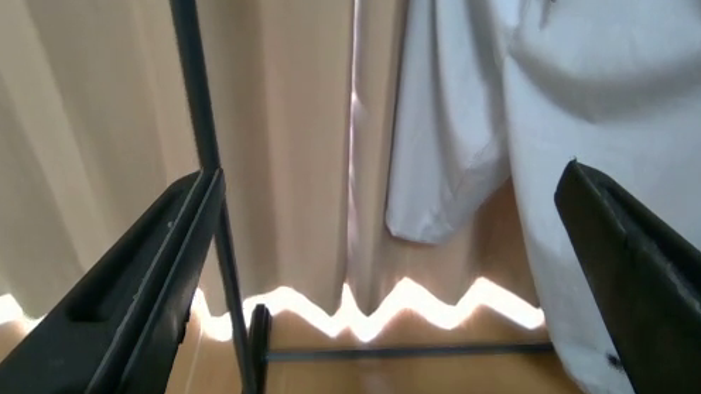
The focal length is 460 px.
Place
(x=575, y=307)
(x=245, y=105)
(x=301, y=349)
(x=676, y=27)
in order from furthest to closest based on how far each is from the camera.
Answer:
1. (x=301, y=349)
2. (x=245, y=105)
3. (x=575, y=307)
4. (x=676, y=27)

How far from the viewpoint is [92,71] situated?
616 mm

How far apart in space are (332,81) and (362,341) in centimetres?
51.8

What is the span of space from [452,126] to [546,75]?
0.148 m

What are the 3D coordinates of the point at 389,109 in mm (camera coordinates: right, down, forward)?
(54, -123, 642)

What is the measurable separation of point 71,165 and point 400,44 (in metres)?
0.525

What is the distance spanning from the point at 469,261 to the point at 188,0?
2.156 ft

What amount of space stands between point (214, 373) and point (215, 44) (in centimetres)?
58.2

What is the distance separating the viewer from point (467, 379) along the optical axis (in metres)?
0.837

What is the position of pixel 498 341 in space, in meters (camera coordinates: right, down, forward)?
(0.289, 0.281, 0.897)

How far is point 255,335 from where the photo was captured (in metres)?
0.885

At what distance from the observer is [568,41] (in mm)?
420

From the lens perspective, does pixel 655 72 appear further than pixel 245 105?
No

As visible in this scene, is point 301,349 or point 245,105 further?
point 301,349

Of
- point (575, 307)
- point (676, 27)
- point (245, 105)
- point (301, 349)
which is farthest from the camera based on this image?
point (301, 349)

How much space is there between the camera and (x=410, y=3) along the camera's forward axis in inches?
22.09

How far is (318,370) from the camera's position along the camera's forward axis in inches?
33.55

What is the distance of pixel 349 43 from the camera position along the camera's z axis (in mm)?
583

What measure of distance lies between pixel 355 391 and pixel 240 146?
0.474m

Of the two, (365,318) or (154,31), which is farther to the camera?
(365,318)

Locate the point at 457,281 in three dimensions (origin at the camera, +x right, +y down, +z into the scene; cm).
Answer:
(20.6, 16.3, 89.1)

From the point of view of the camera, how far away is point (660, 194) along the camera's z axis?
41.1 cm

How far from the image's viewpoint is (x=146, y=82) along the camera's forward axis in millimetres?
657
